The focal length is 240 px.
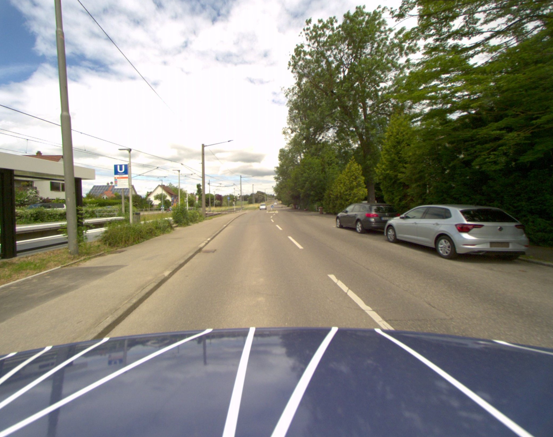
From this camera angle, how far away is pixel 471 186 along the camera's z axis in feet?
34.4

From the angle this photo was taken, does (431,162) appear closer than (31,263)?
No

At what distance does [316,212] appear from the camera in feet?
121

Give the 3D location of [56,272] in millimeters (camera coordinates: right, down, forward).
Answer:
(-5553, 1371, 5673)

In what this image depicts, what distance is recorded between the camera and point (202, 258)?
767 centimetres

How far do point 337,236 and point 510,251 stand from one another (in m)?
6.27

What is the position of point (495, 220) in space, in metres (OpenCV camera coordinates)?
(5.64, 0.04, 7.01)

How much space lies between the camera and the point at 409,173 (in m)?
14.0

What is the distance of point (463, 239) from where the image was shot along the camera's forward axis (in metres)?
6.45

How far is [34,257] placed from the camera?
6.63 meters

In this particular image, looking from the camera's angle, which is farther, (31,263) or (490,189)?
(490,189)

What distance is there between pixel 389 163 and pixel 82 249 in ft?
54.1

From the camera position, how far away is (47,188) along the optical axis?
110ft

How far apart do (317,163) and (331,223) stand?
26378mm

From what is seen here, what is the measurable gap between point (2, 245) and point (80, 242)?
169 cm

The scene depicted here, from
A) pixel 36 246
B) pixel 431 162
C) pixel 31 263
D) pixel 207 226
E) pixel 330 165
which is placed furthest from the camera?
pixel 330 165

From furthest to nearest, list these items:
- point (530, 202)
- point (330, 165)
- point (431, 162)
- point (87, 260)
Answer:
point (330, 165), point (431, 162), point (530, 202), point (87, 260)

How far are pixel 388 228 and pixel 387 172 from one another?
24.3ft

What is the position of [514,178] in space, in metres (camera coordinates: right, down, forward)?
(7.56, -1.30, 8.60)

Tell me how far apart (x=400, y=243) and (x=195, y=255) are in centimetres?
764

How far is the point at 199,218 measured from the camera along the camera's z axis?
2141 centimetres

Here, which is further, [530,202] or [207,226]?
[207,226]

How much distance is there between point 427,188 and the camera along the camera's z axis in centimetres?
1345
